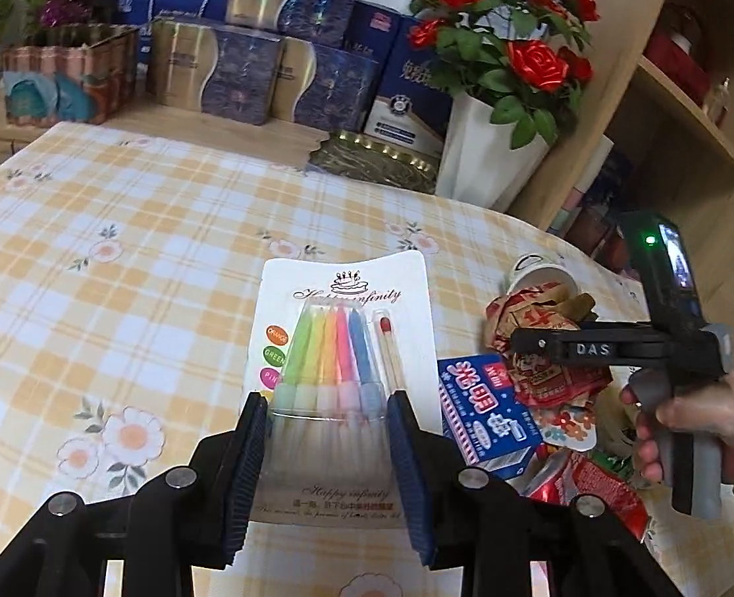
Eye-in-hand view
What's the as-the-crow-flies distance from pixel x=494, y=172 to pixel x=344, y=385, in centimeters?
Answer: about 53.4 cm
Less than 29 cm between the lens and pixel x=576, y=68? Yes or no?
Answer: no
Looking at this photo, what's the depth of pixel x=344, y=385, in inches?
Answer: about 4.9 in
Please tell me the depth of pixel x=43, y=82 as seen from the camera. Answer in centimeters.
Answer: about 40.8 cm
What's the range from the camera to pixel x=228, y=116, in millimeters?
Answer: about 641 mm
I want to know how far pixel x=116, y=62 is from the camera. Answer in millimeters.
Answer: about 485 mm
